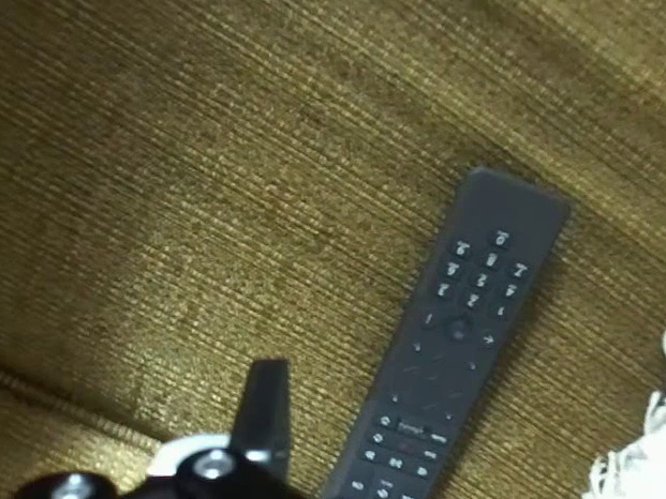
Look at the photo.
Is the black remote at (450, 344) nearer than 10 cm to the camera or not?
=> Nope.
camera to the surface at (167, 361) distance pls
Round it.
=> 35 cm.
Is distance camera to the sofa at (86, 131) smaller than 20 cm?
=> Nope.
